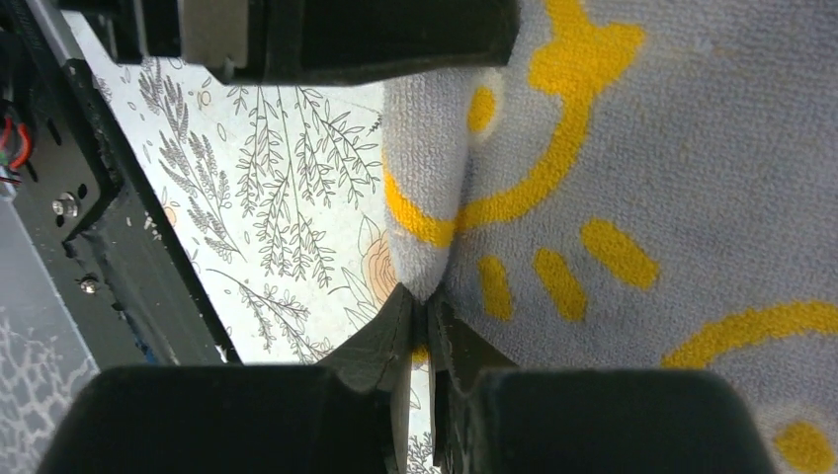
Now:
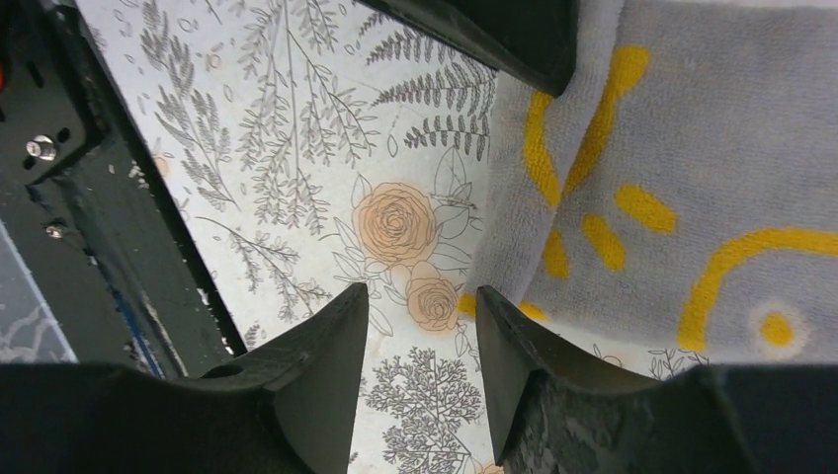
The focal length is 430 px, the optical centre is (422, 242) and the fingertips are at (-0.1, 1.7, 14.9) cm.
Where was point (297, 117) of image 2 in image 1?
[292, 152]
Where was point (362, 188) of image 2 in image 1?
[368, 231]
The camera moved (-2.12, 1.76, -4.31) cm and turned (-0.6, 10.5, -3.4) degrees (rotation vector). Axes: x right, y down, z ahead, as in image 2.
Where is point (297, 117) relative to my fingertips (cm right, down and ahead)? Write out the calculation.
In image 1: (292, 152)
Lens distortion: small
With the camera's turn undone = (292, 152) rotated by (0.6, -10.5, 3.4) degrees = (206, 130)
Shift in x = 206 - 297 = -91 px
Pixels from centre = 206 - 422 = -216 px
Depth = (focal length * move right - pixels from centre * move ahead) / shift = (430 * (-2.12) - (-216) * (-4.31)) / (-91) = (-911.6 - 930.96) / (-91) = -1842.56 / (-91) = 20.2 cm
Right of the camera = (x - centre x) * depth / focal length = (297 - 422) * 20.2 / 430 = -5.9 cm
Down from the camera = (y - centre y) * depth / focal length = (117 - 242) * 20.2 / 430 = -5.9 cm
Offset = (right, down, depth) - fingertips = (-5.9, -5.9, 20.2) - (-0.1, 1.7, 14.9) = (-5.8, -7.6, 5.3) cm
Between the fingers? no
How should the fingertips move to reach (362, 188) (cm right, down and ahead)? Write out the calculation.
In image 1: (368, 231)
Lens distortion: small
With the camera's turn undone = (368, 231) rotated by (0.6, -10.5, 3.4) degrees = (286, 220)
Shift in x = 286 - 362 = -76 px
Pixels from centre = 286 - 422 = -136 px
Depth = (focal length * move right - pixels from centre * move ahead) / shift = (430 * (-2.12) - (-136) * (-4.31)) / (-76) = (-911.6 - 586.16) / (-76) = -1497.76 / (-76) = 19.7 cm
Right of the camera = (x - centre x) * depth / focal length = (362 - 422) * 19.7 / 430 = -2.7 cm
Down from the camera = (y - centre y) * depth / focal length = (188 - 242) * 19.7 / 430 = -2.5 cm
Offset = (right, down, depth) - fingertips = (-2.7, -2.5, 19.7) - (-0.1, 1.7, 14.9) = (-2.6, -4.2, 4.8) cm
Between the fingers? no
